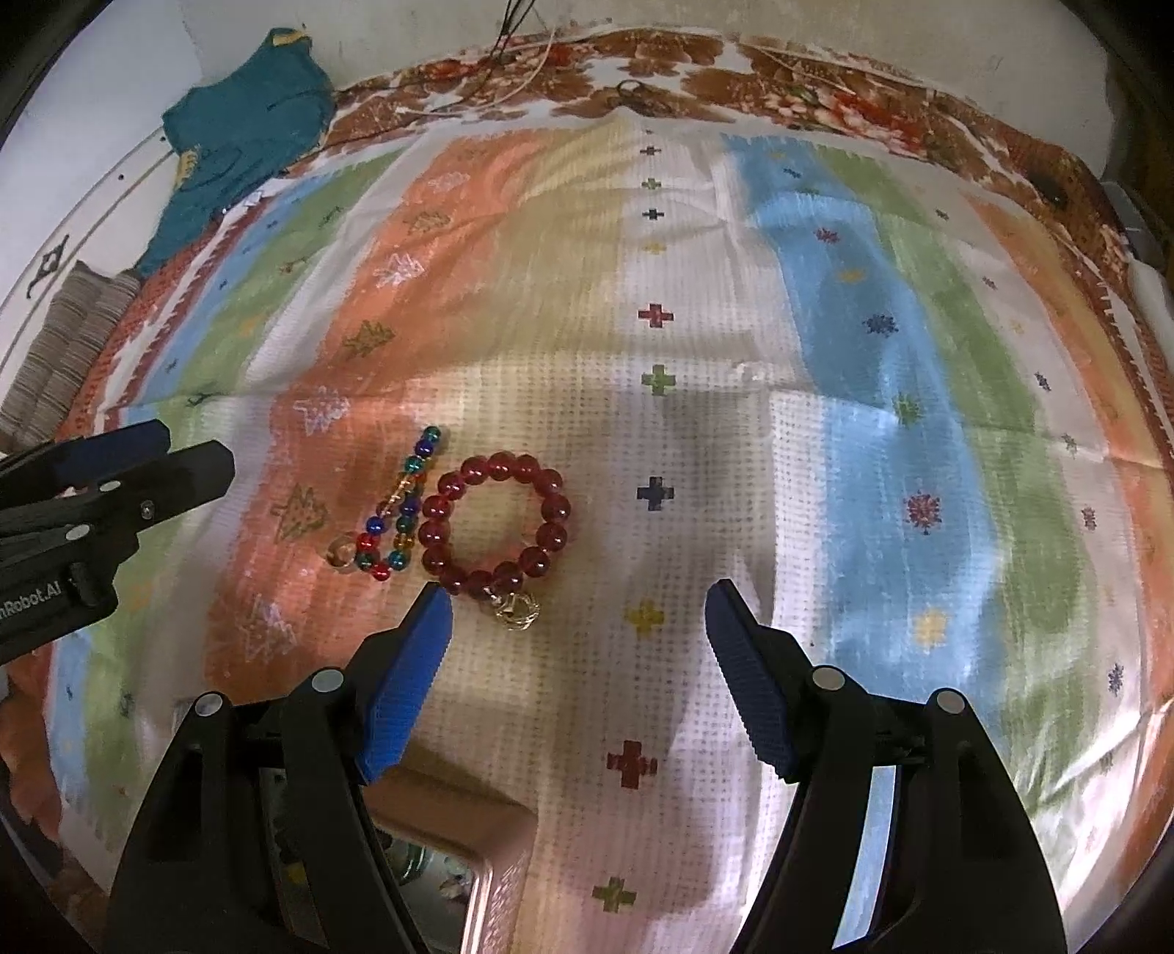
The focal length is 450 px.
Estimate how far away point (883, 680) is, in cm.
15.0
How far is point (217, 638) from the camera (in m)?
0.17
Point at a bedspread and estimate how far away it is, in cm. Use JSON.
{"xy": [858, 376], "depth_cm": 20.8}
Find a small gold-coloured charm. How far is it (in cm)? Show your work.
Location: (515, 610)
Opposite edges: (493, 614), (539, 609)
Apparent size = sqrt((539 - 493)^2 + (614 - 609)^2) = 46 px
Real size: about 2.0 cm
Depth = focal length * real size / apparent size = 450 * 2.0 / 46 = 19.6 cm
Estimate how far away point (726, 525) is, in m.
0.18
